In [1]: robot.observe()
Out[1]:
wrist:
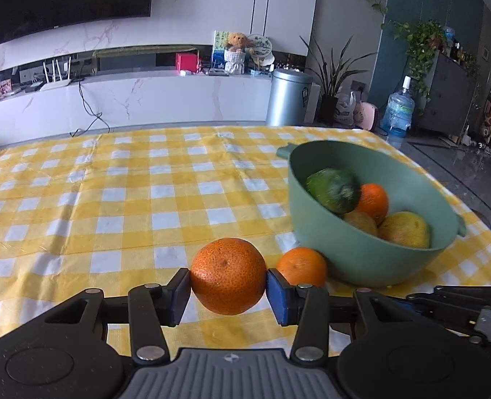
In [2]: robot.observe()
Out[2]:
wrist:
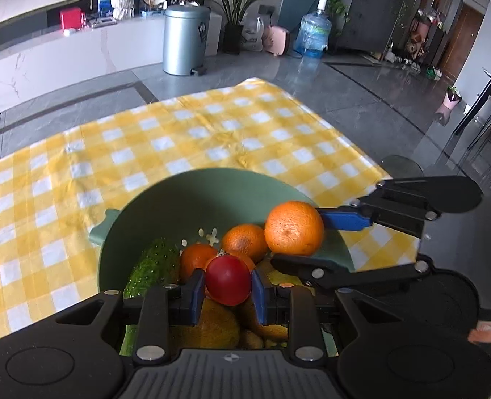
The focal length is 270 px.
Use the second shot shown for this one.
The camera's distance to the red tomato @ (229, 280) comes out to 14.0 centimeters.
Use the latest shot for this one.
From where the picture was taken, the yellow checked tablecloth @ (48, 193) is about 27.9 centimeters away.
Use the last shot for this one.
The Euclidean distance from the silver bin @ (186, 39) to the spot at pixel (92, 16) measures 64.3 centimeters.
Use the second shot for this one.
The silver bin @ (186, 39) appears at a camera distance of 124.3 centimeters.
